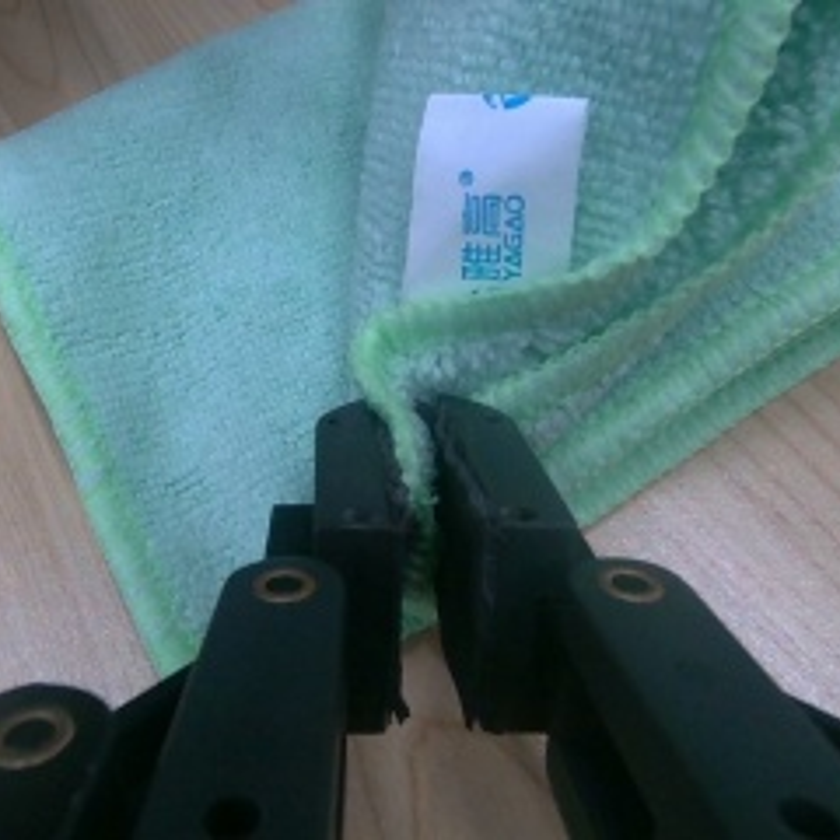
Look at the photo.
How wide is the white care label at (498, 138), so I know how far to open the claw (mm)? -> 19
